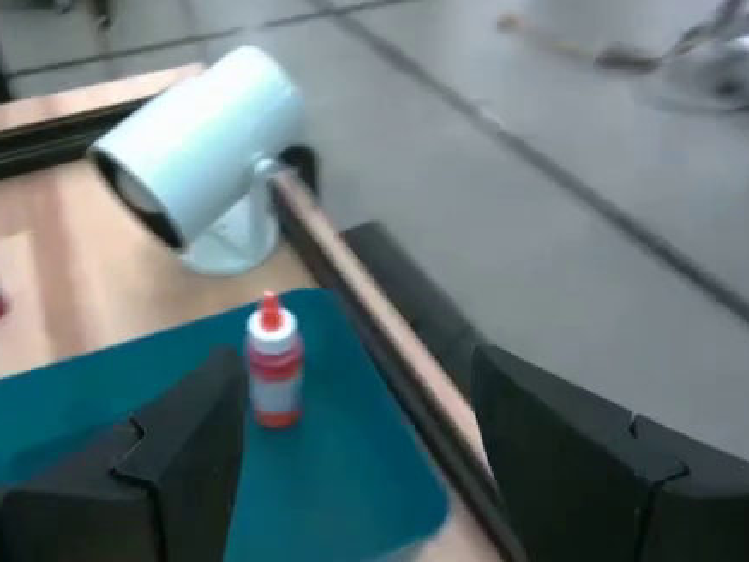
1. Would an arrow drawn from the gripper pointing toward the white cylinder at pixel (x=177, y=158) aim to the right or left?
left
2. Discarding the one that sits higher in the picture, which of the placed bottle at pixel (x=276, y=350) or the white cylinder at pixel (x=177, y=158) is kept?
the placed bottle
